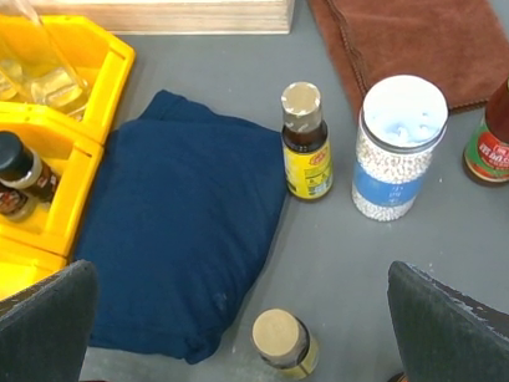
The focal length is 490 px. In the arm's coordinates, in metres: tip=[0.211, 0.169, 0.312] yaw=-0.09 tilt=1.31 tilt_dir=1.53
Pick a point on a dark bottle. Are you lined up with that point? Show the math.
Dark bottle: at (3, 157)
Going straight down, the gripper lands at: (285, 347)
Gap right in the image: about -0.241 m
Gap up in the image: about 0.168 m
Image right, in the arm's axes = (cos(yaw), sin(yaw)) = (cos(-0.09), sin(-0.09)) = (0.996, -0.090)
Image up, in the arm's axes = (-sin(yaw), cos(yaw)) = (0.090, 0.996)
Move = gap right * image right + gap up * image up = -0.241 * (0.996, -0.090) + 0.168 * (0.090, 0.996) = (-0.225, 0.189) m
New position = tip + move = (0.211, 0.169) + (-0.225, 0.189) = (-0.014, 0.358) m
Length of the move = sqrt((-0.225)^2 + 0.189^2) = 0.294 m
Lined up (within 0.02 m)? 0.294 >= 0.02, so no
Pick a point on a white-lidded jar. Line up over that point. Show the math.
White-lidded jar: at (405, 108)
Going straight down, the gripper lands at: (285, 347)
Gap right in the image: about 0.086 m
Gap up in the image: about 0.155 m
Image right, in the arm's axes = (cos(yaw), sin(yaw)) = (cos(-0.09), sin(-0.09)) = (0.996, -0.090)
Image up, in the arm's axes = (-sin(yaw), cos(yaw)) = (0.090, 0.996)
Move = gap right * image right + gap up * image up = 0.086 * (0.996, -0.090) + 0.155 * (0.090, 0.996) = (0.100, 0.147) m
New position = tip + move = (0.211, 0.169) + (0.100, 0.147) = (0.311, 0.316) m
Length of the move = sqrt(0.100^2 + 0.147^2) = 0.178 m
Lined up before moving (within 0.02 m)? 0.178 >= 0.02, so no
